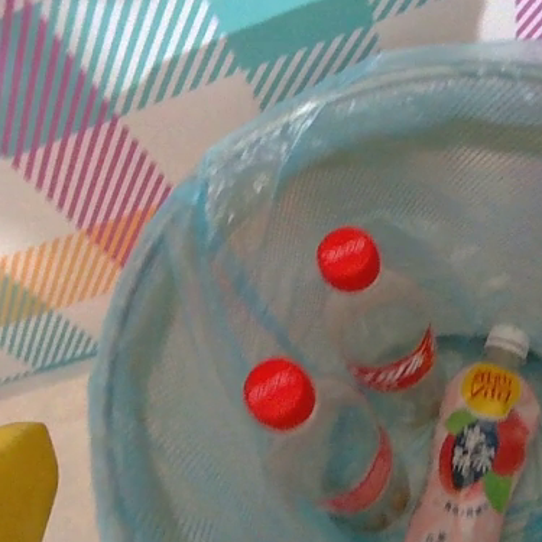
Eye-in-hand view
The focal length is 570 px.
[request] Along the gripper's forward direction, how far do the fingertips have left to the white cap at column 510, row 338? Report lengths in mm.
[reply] About 281 millimeters.
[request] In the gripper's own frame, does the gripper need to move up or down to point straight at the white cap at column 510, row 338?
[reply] Down.
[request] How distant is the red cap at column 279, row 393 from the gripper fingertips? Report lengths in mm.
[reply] About 152 millimeters.
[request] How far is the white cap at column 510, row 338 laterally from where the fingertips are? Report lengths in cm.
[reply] 16.1 centimeters right.
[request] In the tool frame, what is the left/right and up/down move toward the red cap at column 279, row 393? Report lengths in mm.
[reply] 8 millimeters left and 94 millimeters down.
